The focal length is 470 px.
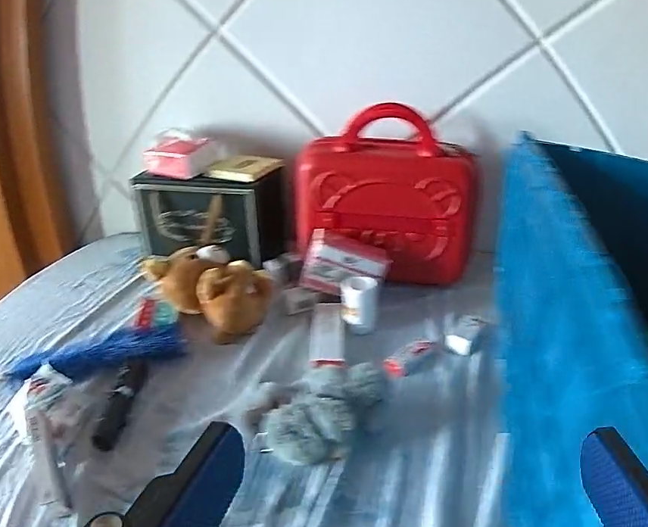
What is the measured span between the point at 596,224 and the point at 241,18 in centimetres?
70.4

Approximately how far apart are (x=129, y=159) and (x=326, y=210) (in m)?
0.52

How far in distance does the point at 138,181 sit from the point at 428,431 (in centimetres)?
66.1

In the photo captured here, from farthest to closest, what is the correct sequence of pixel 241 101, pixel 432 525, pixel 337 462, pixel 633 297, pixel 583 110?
pixel 241 101
pixel 583 110
pixel 633 297
pixel 337 462
pixel 432 525

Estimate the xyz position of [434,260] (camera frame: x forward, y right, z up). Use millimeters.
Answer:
(732, 176, 6)

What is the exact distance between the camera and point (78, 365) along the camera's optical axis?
602 mm

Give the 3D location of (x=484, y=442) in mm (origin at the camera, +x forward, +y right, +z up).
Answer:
(481, 180, -206)

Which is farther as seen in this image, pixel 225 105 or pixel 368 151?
pixel 225 105

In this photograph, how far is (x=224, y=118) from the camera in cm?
87.5

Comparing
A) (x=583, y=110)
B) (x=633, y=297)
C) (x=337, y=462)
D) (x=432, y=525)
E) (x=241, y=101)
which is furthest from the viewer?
(x=241, y=101)

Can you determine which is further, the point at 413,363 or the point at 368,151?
the point at 368,151

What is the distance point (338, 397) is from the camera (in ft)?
1.58

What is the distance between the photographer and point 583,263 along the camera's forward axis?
0.855 feet

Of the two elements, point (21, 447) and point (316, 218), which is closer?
point (21, 447)

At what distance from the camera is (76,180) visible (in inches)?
39.86

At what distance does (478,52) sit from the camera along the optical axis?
2.355ft

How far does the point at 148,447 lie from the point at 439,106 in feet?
2.32

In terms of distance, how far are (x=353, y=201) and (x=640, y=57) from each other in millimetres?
587

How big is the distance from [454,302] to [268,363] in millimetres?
316

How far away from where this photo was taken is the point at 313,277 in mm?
712

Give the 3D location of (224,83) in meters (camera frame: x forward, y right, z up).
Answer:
(0.840, -0.202, 0.346)

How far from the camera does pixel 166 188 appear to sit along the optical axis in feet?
2.60

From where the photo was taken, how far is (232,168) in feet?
2.56
